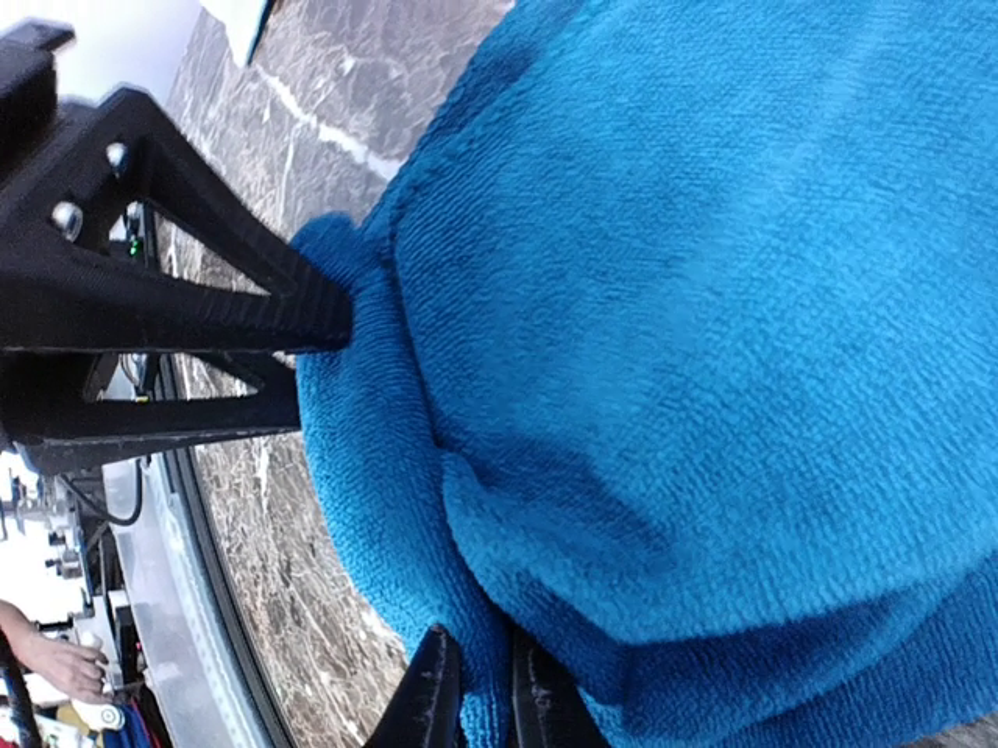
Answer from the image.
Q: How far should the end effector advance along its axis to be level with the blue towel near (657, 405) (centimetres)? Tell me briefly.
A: Close to 0.5 cm.
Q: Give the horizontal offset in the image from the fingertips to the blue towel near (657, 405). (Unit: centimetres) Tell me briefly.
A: 2.5 cm right.
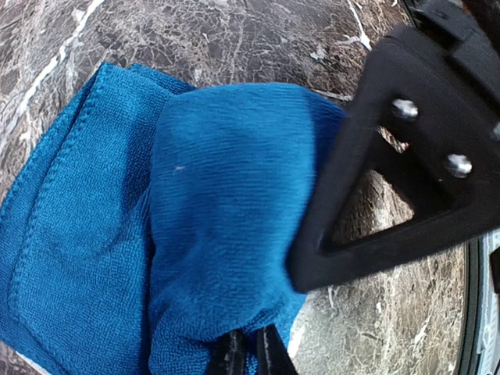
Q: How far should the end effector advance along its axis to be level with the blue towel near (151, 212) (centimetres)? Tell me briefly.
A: Close to 2.7 cm.
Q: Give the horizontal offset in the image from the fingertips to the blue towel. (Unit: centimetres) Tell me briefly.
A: 3.9 cm left.
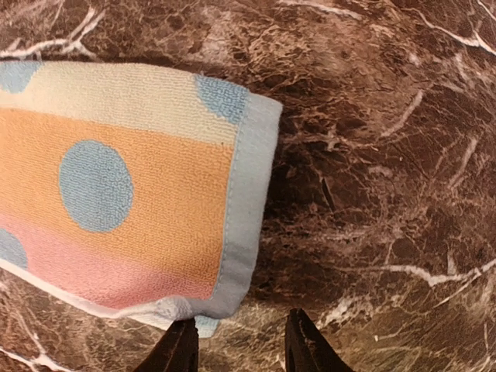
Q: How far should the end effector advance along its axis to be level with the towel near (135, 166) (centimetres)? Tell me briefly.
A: Close to 4.2 cm.
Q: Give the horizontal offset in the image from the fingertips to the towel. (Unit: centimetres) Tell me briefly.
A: 4.7 cm left.
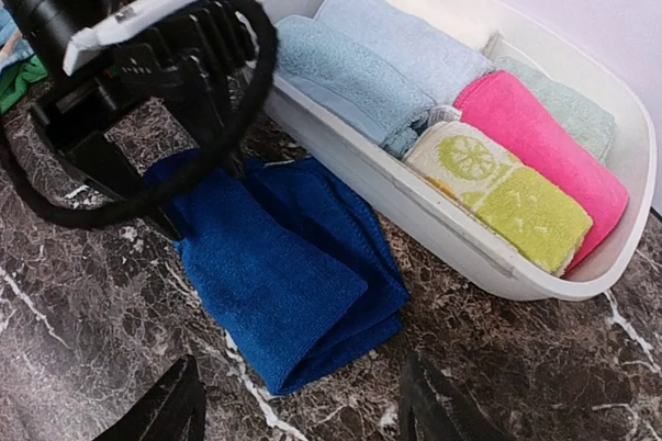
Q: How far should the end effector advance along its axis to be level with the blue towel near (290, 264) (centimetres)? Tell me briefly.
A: Close to 9.8 cm.
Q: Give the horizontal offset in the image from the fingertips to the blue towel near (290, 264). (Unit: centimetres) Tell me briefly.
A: 0.6 cm left.
